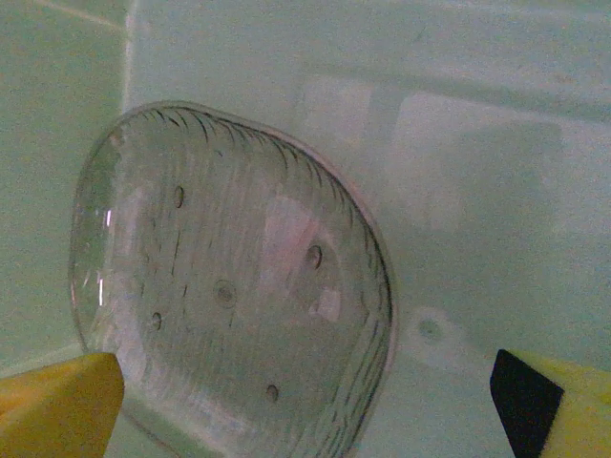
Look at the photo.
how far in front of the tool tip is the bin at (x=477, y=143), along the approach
4cm

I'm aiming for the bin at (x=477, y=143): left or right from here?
right

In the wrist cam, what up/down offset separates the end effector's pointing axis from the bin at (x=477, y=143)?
5cm up

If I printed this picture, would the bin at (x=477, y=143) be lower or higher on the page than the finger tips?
higher

